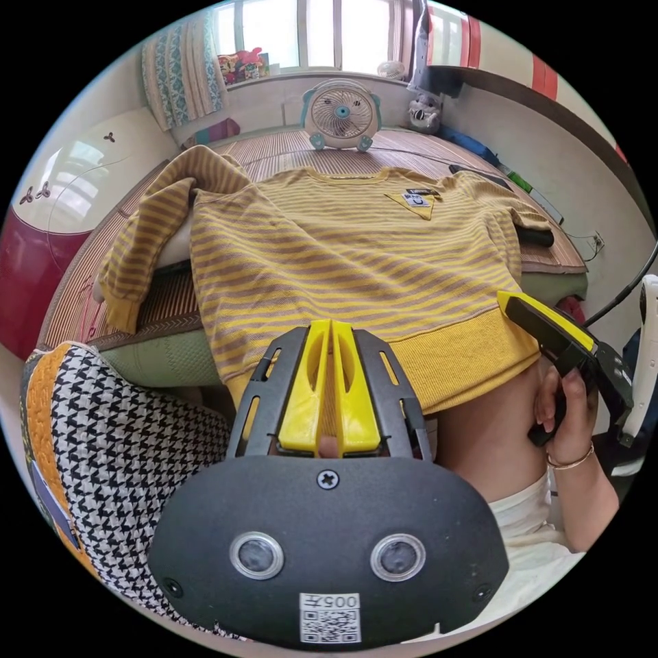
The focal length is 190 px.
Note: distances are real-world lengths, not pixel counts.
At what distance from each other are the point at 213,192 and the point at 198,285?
0.15 m

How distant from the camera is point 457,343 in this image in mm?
185

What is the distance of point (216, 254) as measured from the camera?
0.656 feet

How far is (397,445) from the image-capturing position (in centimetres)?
6.1

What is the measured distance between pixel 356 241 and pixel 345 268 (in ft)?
0.28

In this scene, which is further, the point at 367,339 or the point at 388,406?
the point at 367,339

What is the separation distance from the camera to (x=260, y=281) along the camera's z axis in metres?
0.20

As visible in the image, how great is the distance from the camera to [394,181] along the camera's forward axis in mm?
395

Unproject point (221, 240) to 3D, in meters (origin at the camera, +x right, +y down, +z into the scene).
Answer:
(-0.134, -0.114, 0.199)

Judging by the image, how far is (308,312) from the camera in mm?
188

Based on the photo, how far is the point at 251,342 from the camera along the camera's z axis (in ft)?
0.55

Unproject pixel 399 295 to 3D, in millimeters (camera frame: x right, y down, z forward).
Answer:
(86, -48, 229)

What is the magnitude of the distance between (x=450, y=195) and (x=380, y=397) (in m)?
0.57

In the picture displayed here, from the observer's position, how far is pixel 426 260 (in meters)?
0.28

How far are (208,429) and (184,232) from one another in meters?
0.46

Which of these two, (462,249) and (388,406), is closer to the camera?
(388,406)

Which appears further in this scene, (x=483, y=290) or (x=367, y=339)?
(x=483, y=290)

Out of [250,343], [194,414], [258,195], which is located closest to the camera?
[250,343]

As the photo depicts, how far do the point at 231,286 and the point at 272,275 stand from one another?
0.05m

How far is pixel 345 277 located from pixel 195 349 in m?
0.24

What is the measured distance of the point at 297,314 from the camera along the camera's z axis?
18.5 centimetres

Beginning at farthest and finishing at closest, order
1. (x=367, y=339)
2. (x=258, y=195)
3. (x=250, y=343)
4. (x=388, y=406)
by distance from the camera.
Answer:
(x=258, y=195) → (x=250, y=343) → (x=367, y=339) → (x=388, y=406)

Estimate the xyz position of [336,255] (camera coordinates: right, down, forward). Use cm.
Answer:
(0.8, -10.2, 23.7)
